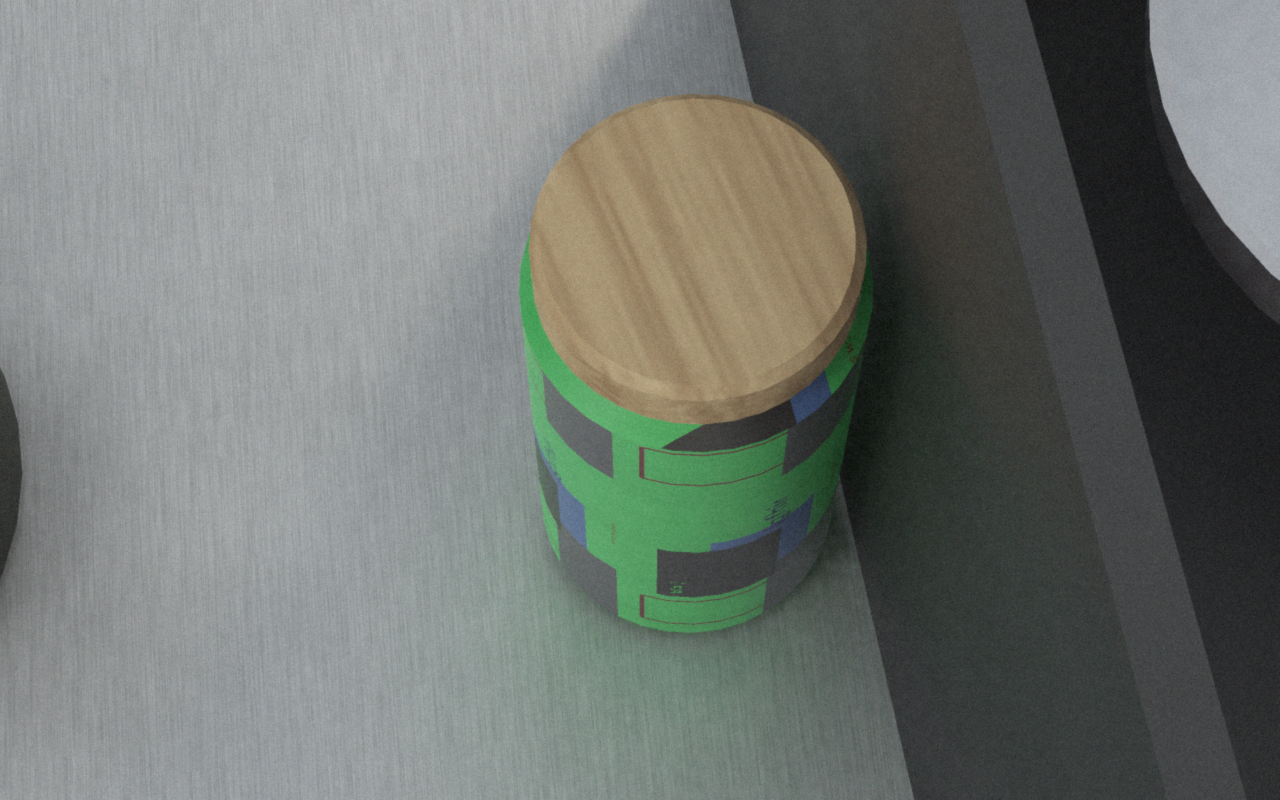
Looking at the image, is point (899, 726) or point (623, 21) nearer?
point (899, 726)

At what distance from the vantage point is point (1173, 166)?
505 millimetres

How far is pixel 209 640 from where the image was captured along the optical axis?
57.7 centimetres

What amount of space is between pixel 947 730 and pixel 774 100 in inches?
6.09

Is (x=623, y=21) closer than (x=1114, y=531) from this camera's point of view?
No

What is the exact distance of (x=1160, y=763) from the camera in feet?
1.124

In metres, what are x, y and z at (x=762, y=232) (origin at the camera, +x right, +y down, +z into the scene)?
(0.021, -0.029, 0.462)

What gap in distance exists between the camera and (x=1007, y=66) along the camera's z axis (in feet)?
1.245

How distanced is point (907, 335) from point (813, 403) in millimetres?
20

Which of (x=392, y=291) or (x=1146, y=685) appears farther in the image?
(x=392, y=291)

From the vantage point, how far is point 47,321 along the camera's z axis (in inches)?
23.80

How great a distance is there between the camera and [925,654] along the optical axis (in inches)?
20.27

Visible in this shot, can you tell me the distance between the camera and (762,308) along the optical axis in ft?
1.500

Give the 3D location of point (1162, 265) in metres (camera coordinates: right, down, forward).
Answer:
(0.118, -0.030, 0.606)

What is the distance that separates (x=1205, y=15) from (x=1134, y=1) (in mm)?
85

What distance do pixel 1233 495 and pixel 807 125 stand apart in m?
0.128

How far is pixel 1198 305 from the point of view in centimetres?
60.2
